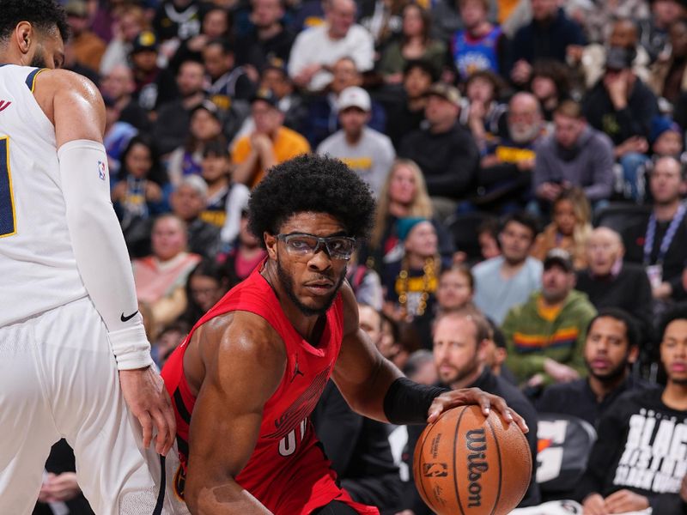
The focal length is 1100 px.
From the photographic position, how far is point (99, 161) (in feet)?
10.3

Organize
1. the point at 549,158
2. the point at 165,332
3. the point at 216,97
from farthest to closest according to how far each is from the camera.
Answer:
the point at 216,97, the point at 549,158, the point at 165,332

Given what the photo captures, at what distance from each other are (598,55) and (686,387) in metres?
6.54

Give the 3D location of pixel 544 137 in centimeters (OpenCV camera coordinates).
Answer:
(176, -105, 963)

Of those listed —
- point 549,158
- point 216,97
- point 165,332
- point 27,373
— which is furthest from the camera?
point 216,97

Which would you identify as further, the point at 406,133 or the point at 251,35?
the point at 251,35

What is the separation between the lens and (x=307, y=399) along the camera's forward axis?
3.52 meters

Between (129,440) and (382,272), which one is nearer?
(129,440)

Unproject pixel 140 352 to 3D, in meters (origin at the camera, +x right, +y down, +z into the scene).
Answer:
(-0.57, 0.27, 3.11)

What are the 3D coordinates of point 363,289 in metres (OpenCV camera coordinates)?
(0.14, 0.23, 7.90)

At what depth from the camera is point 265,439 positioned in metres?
3.48

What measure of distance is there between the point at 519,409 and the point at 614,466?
755 millimetres

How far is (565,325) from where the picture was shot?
7355 millimetres

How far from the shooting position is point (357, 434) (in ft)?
17.2

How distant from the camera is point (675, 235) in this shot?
27.4 ft

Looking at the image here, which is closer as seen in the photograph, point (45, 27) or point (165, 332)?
point (45, 27)

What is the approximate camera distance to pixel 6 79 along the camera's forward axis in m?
3.20

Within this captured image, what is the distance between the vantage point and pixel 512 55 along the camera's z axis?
11.5 meters

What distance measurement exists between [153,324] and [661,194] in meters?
3.98

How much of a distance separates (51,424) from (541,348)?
4.83 meters

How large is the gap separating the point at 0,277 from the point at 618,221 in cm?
641

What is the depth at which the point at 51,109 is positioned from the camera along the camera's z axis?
3.18m

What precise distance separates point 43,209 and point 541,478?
3.44 m
